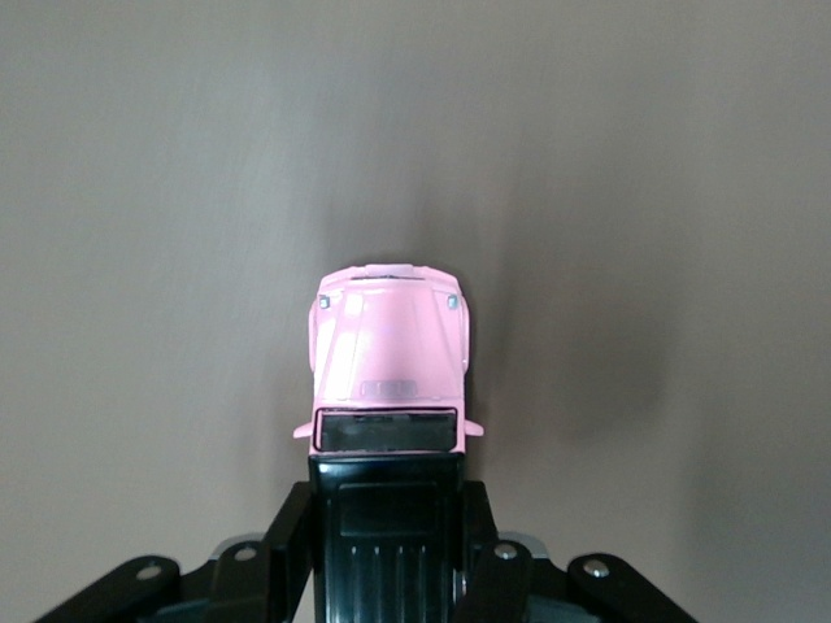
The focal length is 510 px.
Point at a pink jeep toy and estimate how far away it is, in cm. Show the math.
Pixel: (387, 323)
Edge pixels: (387, 265), (389, 452)
Size in the image = sqrt((389 - 387)^2 + (452 - 265)^2) = 187 px
Real size: about 5.7 cm
Depth = focal length * real size / size in the image = 510 * 5.7 / 187 = 15.5 cm
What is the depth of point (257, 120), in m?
0.171
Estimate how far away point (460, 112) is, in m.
0.174
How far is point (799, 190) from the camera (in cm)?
18.4
